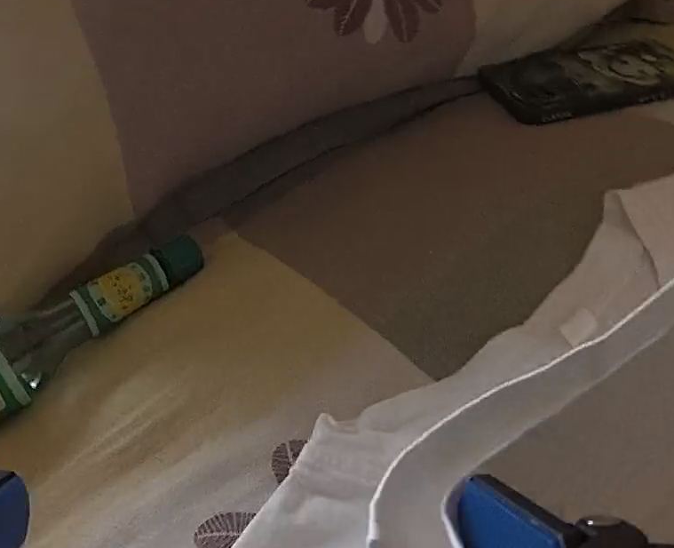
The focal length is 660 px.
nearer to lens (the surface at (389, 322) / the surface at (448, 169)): The surface at (389, 322).
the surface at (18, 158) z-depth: 12 in.
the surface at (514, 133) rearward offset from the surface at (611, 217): 4 in.
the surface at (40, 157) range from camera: 13 in.
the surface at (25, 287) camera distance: 13 in.
